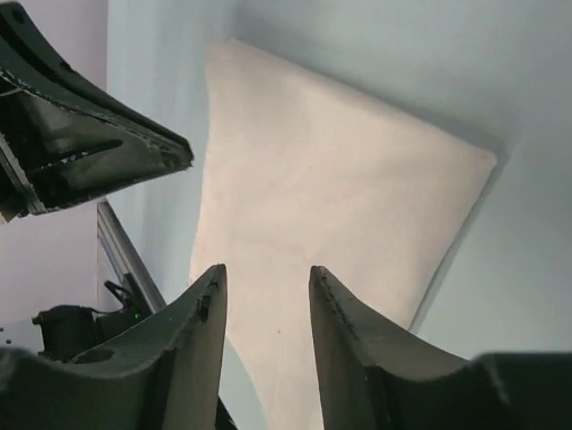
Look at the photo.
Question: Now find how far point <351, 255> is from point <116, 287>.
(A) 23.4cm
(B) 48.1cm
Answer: B

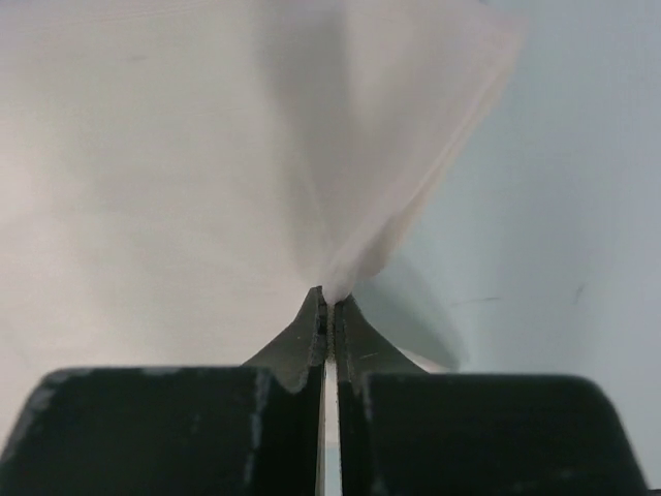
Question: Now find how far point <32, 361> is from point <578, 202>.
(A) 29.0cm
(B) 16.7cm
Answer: A

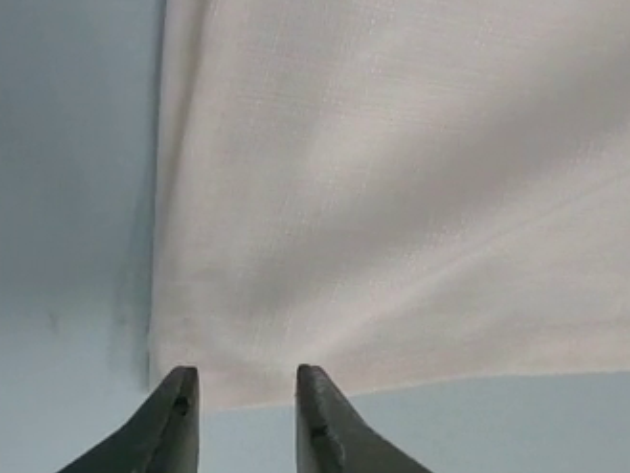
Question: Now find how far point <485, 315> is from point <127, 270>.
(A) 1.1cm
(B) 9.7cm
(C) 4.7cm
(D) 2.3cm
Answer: B

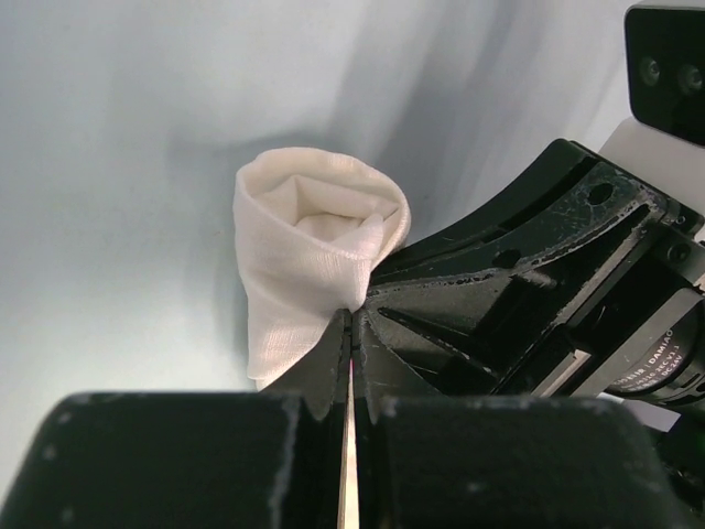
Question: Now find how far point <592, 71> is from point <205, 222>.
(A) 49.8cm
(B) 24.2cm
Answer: B

